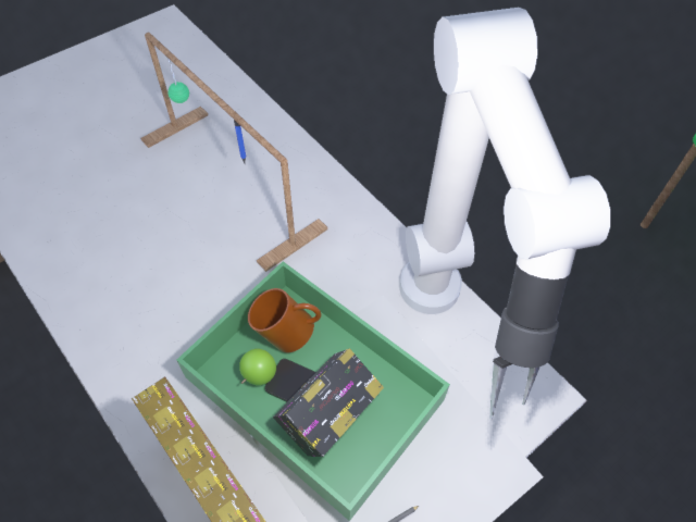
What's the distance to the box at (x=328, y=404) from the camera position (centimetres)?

102 cm

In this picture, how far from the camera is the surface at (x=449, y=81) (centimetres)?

77 cm

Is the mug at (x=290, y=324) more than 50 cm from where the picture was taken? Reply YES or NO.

YES

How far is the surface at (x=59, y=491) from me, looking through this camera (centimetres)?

181 cm

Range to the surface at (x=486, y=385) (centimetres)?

113 cm

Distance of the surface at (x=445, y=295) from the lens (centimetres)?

120 cm

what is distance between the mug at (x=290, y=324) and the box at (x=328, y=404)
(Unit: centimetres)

16 cm

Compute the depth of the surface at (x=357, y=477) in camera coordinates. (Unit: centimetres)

104 cm

